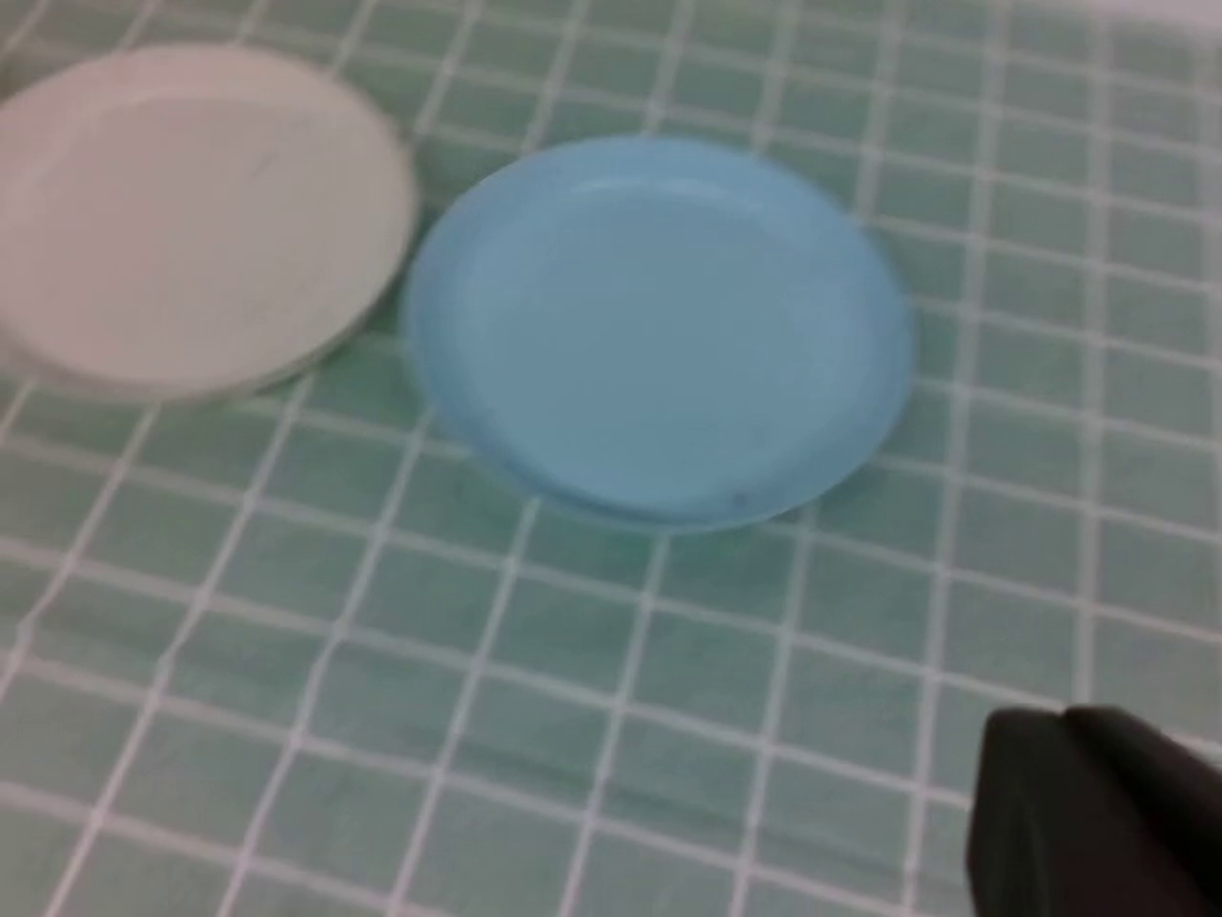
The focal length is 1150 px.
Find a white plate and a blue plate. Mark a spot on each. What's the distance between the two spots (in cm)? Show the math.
White plate: at (189, 209), depth ~ 46.9 cm
Blue plate: at (659, 327), depth ~ 45.6 cm
Difference in the image plane ~ 19.5 cm
Depth difference = 46.9 - 45.6 = 1.3 cm
Distance = sqrt(difference in the image plane**2 + depth difference**2) = sqrt(19.5**2 + 1.3**2) = 19.5 cm
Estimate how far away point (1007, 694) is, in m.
0.39
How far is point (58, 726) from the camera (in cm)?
36.7
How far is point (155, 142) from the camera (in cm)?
48.7
